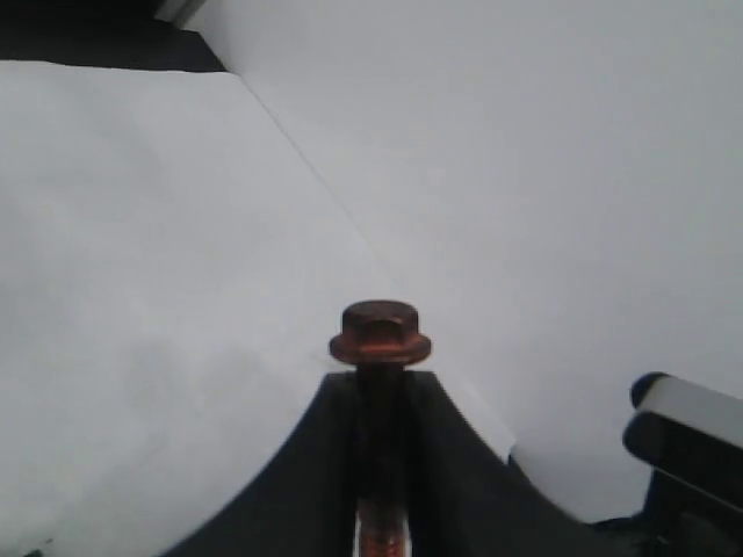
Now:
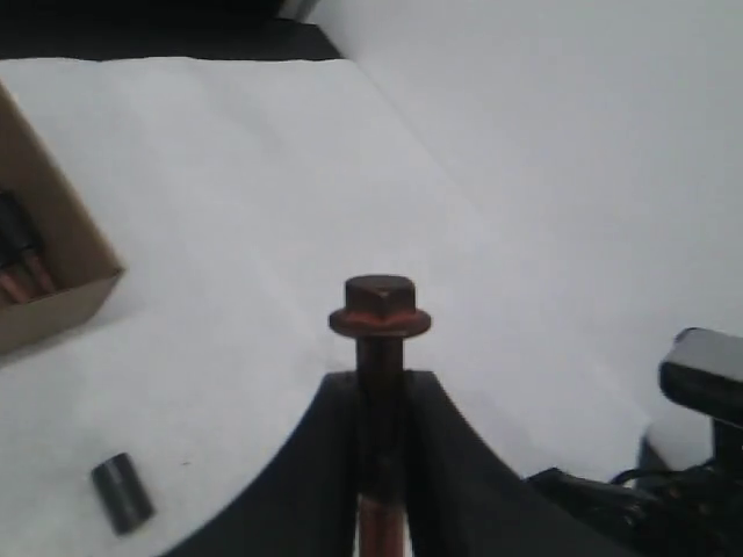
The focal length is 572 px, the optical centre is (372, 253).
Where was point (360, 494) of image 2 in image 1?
on the gripper
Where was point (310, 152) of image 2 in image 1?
[188, 176]
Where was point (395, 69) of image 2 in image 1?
[281, 88]
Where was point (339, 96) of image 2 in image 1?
[220, 113]
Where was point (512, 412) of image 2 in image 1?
hidden
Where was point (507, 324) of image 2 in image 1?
hidden
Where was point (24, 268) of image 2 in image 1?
out of view
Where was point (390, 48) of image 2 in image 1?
[276, 67]
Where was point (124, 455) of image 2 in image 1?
out of view
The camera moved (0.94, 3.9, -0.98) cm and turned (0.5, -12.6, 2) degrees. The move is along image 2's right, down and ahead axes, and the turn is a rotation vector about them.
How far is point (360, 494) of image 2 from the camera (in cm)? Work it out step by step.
In image 1: it moves with the camera, so can't triangulate
Estimated depth ≈ 10.4 cm
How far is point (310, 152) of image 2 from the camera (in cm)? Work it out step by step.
In image 1: (188, 176)
Lens distortion: small
Without the rotation = (188, 176) rotated by (-0.5, 12.6, -2) degrees = (317, 188)
Shift in y = 188 - 152 = 36 px
Pixels from centre = 188 - 253 = -65 px
Depth = (focal length · move down - pixels from centre · move ahead) / shift = (572 · 3.9 - (-65) · (-0.98)) / 36 = (2230.8 - 63.7) / 36 = 2167.1 / 36 = 60.2 cm
